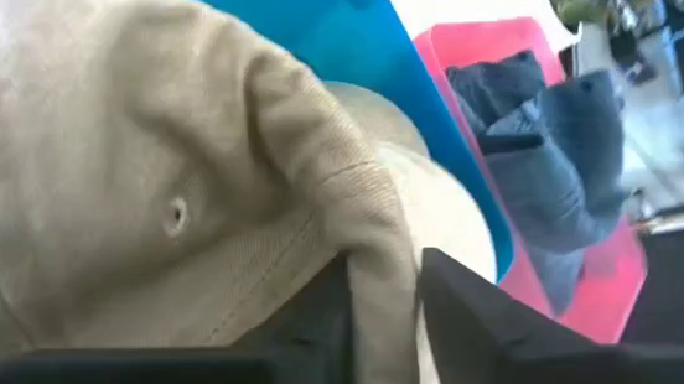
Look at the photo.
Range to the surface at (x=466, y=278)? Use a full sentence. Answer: The picture puts the surface at (x=466, y=278) at a depth of 8 cm.
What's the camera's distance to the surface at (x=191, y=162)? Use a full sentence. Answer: The distance from the camera to the surface at (x=191, y=162) is 11 cm.
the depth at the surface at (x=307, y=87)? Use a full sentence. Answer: From the viewpoint of this photo, the surface at (x=307, y=87) is 10 cm away.
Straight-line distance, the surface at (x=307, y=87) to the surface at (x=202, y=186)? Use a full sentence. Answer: Between the surface at (x=307, y=87) and the surface at (x=202, y=186), the distance is 4 cm.
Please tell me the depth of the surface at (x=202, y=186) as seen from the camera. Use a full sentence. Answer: The surface at (x=202, y=186) has a depth from the camera of 11 cm.
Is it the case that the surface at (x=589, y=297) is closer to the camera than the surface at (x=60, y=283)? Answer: No.
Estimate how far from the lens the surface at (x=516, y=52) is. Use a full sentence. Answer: The surface at (x=516, y=52) is at a depth of 34 cm.
